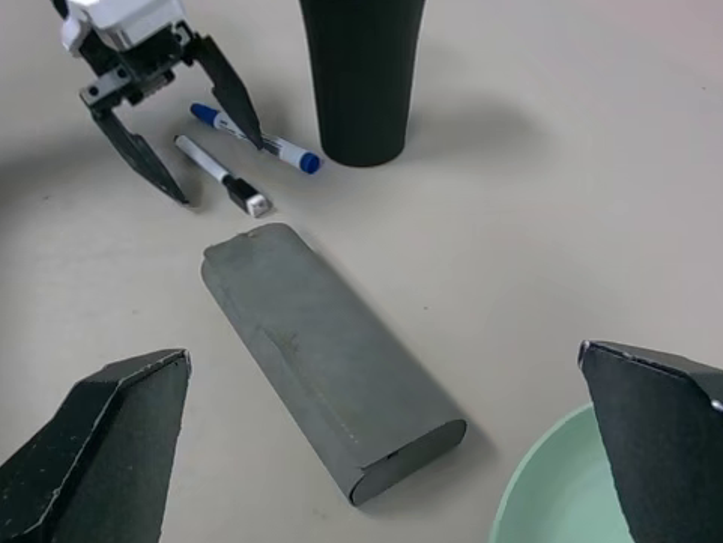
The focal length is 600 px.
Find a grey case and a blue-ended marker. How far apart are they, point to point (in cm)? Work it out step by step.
Grey case: at (366, 405), depth: about 25.0 cm
Blue-ended marker: at (283, 149), depth: about 39.5 cm
Difference in the image plane: about 15.2 cm
Depth difference = 39.5 - 25.0 = 14.5 cm
Total distance = sqrt(difference in the image plane^2 + depth difference^2) = sqrt(15.2^2 + 14.5^2) = 21.0 cm
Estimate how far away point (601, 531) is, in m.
0.22
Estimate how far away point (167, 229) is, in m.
0.37
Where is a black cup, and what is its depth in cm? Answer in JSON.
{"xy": [359, 54], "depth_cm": 33.3}
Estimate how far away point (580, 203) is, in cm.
36.0
